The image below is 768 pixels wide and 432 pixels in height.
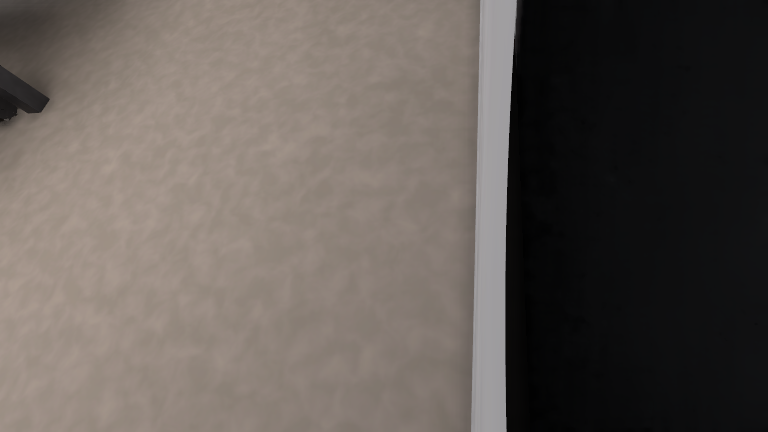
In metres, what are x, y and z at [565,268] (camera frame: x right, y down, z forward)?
(0.167, 0.048, 0.317)

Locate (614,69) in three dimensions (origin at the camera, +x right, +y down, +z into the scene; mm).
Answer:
(143, -91, 214)

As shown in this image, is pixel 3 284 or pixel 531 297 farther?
pixel 3 284

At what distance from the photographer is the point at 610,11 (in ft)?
0.730

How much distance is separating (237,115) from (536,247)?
0.799 meters

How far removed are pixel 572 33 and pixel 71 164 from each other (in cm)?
124.5

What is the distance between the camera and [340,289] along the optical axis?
2.083 ft

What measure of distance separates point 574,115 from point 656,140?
0.151m

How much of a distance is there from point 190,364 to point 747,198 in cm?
76.2

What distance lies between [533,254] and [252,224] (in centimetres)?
55.8

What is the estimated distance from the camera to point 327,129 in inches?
32.07

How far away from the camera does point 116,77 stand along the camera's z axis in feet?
3.673

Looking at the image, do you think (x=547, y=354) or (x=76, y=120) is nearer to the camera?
(x=547, y=354)

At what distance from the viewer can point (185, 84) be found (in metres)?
1.018

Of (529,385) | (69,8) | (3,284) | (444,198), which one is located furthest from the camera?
(69,8)

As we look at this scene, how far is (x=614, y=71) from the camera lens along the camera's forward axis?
21.4 centimetres

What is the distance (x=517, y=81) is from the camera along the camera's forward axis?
0.735 meters

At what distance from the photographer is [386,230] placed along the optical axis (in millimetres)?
666

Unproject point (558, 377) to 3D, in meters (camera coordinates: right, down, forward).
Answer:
(0.169, 0.156, 0.333)

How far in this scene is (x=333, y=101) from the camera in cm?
85.0

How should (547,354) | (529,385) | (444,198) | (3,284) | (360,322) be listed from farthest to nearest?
(3,284) → (444,198) → (360,322) → (529,385) → (547,354)

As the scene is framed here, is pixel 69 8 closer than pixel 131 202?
No

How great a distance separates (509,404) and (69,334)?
874 millimetres
